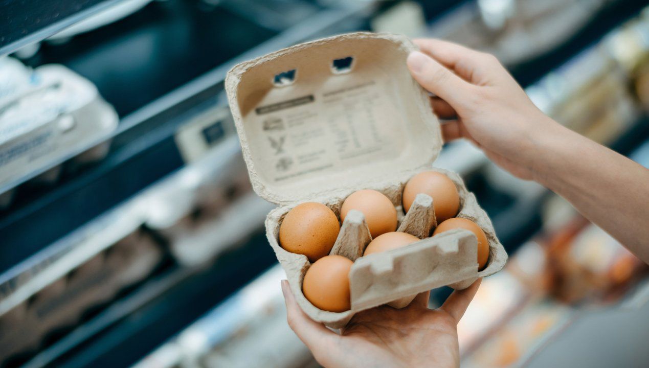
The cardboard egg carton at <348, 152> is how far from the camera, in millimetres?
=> 400
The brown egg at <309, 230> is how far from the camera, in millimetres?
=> 335
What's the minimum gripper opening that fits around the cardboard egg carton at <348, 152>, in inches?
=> 6.0
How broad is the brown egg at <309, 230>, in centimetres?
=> 4.2
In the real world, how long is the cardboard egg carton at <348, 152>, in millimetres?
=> 220
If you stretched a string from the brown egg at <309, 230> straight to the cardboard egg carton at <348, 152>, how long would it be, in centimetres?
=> 9.2
